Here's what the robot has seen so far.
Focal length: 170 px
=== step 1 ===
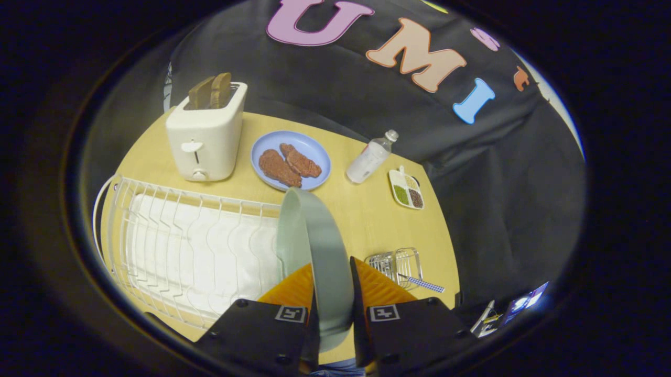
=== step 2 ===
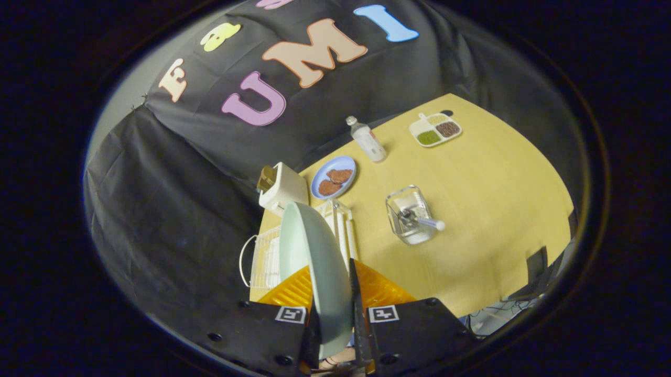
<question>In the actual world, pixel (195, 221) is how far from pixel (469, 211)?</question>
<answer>108.5 cm</answer>
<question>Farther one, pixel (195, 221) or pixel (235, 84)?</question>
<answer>Pixel (195, 221)</answer>
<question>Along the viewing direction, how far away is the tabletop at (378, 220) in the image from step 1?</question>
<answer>44.3 cm</answer>
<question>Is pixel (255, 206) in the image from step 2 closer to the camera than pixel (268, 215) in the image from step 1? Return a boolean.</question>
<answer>False</answer>
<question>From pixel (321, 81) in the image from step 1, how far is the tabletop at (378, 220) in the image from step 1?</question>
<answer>54.3 cm</answer>
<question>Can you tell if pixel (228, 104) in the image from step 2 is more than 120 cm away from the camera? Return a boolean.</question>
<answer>False</answer>
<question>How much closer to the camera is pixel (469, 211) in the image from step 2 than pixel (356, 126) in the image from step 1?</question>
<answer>35.1 cm</answer>
